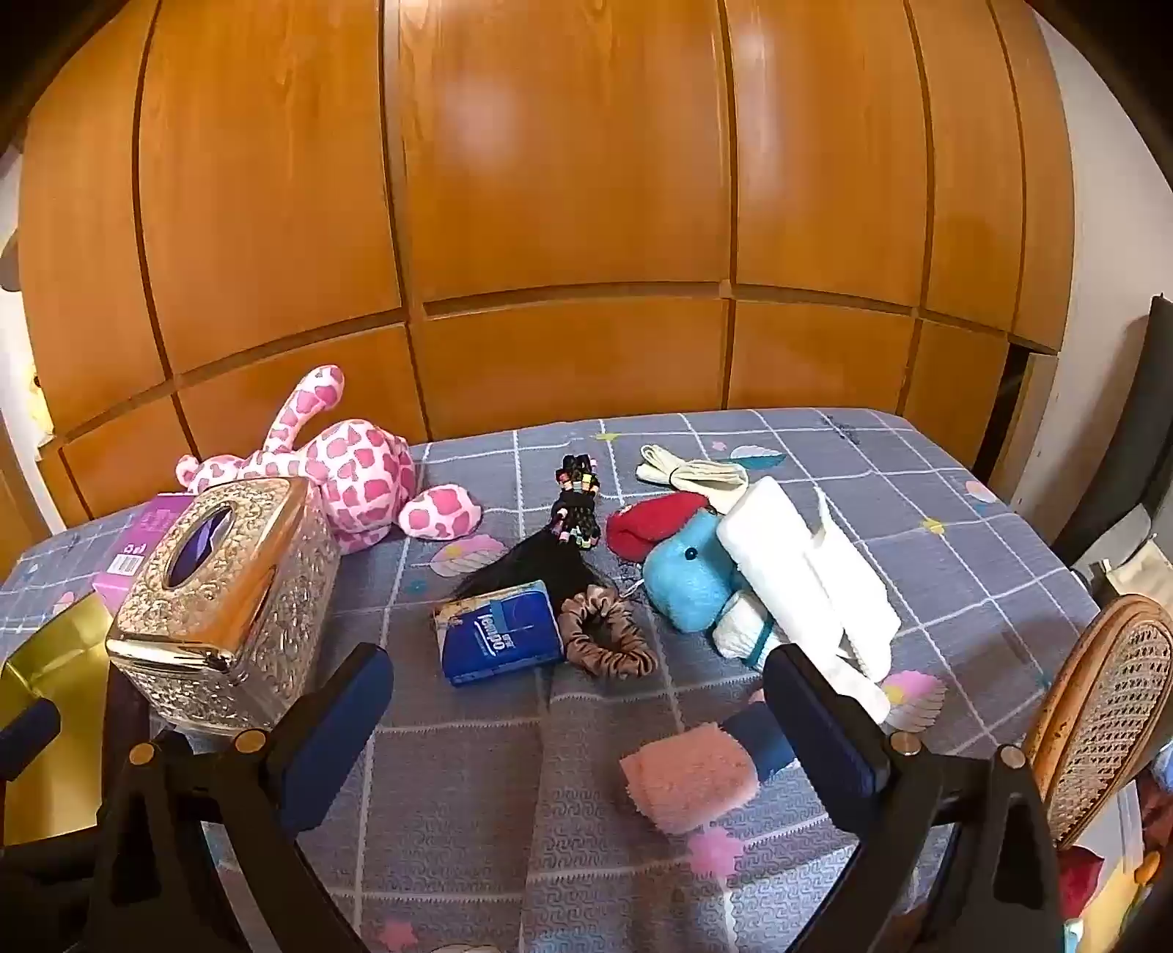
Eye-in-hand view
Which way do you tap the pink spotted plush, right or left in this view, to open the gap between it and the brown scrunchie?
left
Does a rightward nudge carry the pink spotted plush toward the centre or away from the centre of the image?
toward the centre
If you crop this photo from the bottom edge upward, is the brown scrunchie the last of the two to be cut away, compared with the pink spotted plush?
no
